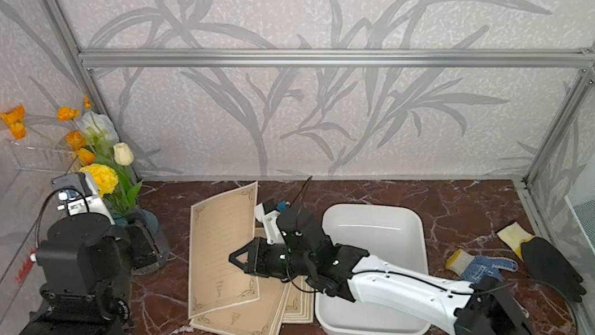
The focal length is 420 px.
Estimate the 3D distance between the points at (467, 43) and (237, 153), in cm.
66.4
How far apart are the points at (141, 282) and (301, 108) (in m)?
0.594
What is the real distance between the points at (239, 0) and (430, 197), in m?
0.709
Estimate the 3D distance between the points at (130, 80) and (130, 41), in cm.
10.0
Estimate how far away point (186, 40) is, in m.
0.949
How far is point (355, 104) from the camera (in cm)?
109.1
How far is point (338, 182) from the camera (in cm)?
122.7
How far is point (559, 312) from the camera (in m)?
0.968
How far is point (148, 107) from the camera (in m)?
1.083
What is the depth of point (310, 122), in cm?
113.3
